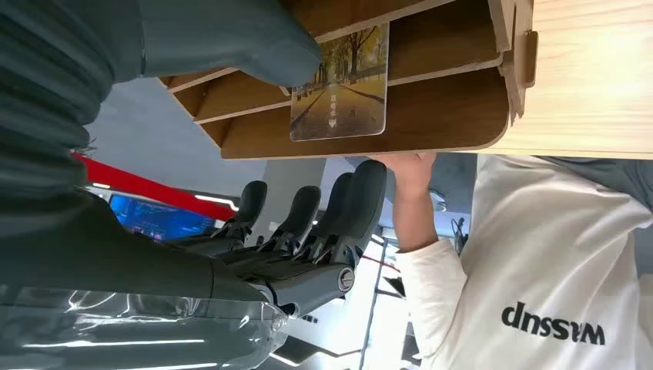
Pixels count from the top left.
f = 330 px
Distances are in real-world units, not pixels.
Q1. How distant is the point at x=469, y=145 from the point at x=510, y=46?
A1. That's roughly 4.7 centimeters.

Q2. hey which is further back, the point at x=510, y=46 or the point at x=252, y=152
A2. The point at x=252, y=152 sits farther back.

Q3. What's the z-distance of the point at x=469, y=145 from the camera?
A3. 15.1 centimeters, roughly.

